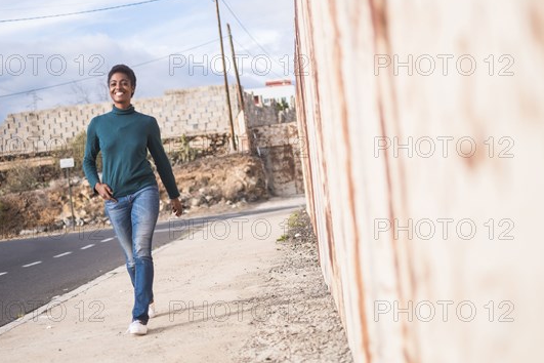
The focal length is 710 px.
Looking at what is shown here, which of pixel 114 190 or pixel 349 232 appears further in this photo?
pixel 114 190

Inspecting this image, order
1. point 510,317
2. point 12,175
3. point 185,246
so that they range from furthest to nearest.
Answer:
point 12,175, point 185,246, point 510,317

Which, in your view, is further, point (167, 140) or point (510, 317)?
point (167, 140)

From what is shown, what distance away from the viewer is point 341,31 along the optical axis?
180cm

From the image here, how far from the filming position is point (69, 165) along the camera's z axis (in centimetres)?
2201

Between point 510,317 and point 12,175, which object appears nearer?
point 510,317

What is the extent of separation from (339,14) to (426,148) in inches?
19.0

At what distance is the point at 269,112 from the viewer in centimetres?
3678

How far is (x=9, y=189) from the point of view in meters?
29.6

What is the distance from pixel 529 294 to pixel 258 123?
3394 centimetres

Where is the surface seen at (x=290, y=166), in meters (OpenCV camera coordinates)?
(0.81, -0.66, 31.28)

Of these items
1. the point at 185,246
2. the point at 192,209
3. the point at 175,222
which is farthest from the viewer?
the point at 192,209

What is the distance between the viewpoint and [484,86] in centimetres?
139

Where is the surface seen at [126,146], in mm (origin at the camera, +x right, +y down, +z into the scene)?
(-846, -206, 4113)

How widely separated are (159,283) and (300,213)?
7.67 m

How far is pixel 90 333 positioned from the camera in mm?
4235

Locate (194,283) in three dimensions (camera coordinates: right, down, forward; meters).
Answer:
(-0.65, 0.85, 5.92)

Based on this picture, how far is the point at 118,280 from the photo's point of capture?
22.3 feet

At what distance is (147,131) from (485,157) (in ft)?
9.98

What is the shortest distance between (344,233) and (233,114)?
106 ft

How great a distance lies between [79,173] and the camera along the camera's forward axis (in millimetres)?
31233

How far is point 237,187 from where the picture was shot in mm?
26092

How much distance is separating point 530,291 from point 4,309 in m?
5.94
